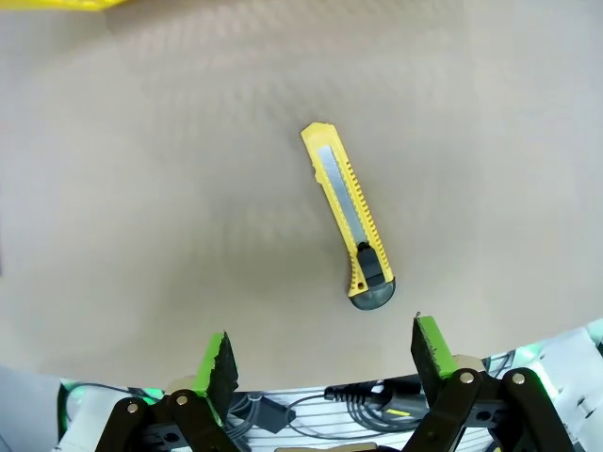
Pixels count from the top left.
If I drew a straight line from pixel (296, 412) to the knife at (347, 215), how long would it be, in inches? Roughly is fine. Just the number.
16

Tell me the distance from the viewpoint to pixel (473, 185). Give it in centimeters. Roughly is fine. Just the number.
23

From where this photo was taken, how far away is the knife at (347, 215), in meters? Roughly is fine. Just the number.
0.24

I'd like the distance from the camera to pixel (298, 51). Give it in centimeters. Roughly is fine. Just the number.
21

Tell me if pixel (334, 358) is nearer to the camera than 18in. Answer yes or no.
yes

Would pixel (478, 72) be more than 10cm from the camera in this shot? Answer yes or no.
yes

